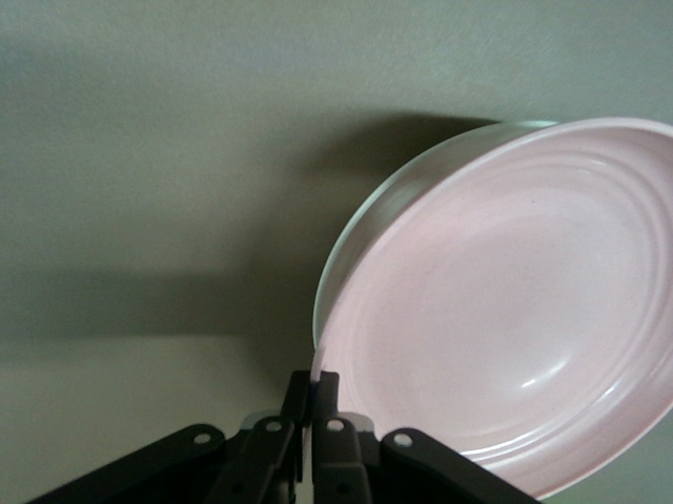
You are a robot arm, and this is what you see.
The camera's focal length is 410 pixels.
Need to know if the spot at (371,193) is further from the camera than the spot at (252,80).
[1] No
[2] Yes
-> [2] Yes
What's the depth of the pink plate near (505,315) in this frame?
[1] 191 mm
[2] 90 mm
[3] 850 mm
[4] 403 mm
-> [1] 191 mm
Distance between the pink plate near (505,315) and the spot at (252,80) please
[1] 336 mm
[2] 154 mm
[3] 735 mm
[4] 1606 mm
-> [2] 154 mm
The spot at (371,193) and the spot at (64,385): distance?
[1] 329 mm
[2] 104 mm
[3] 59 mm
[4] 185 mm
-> [4] 185 mm
